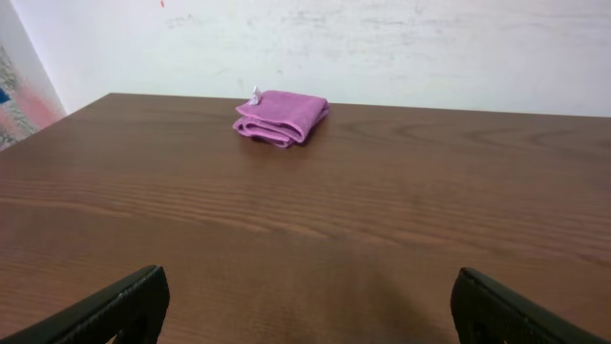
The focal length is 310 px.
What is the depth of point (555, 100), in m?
0.56
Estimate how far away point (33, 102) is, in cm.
72.7
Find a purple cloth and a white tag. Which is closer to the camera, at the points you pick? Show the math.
Purple cloth: pixel (279, 120), depth ≈ 45.3 cm
White tag: pixel (255, 99), depth ≈ 50.3 cm
Depths: 45.3 < 50.3
Answer: purple cloth
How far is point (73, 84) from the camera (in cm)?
74.3
